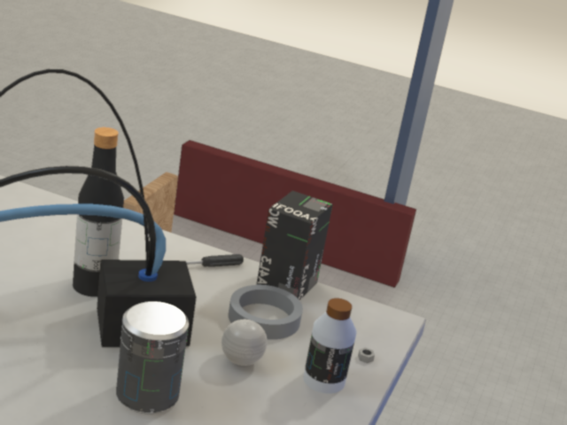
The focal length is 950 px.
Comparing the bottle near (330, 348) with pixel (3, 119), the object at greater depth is pixel (3, 119).
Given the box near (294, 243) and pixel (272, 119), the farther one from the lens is pixel (272, 119).
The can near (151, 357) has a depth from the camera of one hundred six centimetres.
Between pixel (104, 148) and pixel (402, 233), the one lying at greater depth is pixel (402, 233).
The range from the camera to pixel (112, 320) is one hundred eighteen centimetres.
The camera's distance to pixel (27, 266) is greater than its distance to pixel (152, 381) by twenty-seven centimetres.
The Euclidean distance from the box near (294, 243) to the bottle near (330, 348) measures twenty-one centimetres.
